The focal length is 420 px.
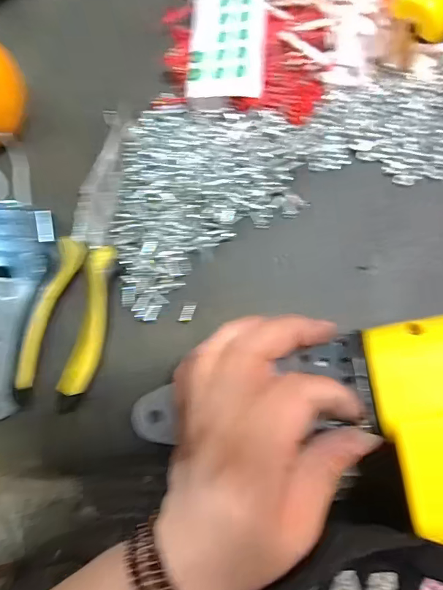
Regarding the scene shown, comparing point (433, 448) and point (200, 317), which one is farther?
point (200, 317)

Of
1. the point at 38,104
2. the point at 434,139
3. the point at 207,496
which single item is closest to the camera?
the point at 207,496

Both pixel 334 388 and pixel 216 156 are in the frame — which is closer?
pixel 334 388

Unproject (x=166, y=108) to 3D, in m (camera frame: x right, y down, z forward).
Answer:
(-0.037, -0.125, 0.292)

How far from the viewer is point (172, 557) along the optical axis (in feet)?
0.610

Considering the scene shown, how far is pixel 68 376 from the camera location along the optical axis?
0.260 meters

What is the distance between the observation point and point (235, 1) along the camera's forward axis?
27.2 centimetres

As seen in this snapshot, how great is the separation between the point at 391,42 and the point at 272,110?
84 mm

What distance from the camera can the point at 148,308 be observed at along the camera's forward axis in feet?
0.892

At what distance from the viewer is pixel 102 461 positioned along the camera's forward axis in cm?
26.8

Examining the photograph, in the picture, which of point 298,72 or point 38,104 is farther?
point 38,104

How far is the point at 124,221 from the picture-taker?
0.284 m

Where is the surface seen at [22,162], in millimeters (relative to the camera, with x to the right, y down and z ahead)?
(-131, -87, 288)

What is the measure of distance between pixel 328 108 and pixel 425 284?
12.5 centimetres

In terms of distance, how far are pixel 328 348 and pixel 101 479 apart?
6.64 inches

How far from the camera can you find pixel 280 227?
0.873 ft

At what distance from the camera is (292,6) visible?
0.282 meters

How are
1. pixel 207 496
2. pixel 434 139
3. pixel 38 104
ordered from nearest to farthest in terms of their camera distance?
pixel 207 496, pixel 434 139, pixel 38 104

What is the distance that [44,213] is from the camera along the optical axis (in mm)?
275

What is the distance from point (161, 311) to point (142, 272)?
2.8 cm

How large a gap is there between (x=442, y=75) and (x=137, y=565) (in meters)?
0.322

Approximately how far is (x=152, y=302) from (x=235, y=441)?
0.404 ft

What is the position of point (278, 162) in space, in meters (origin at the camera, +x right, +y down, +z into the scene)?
(0.036, -0.083, 0.268)
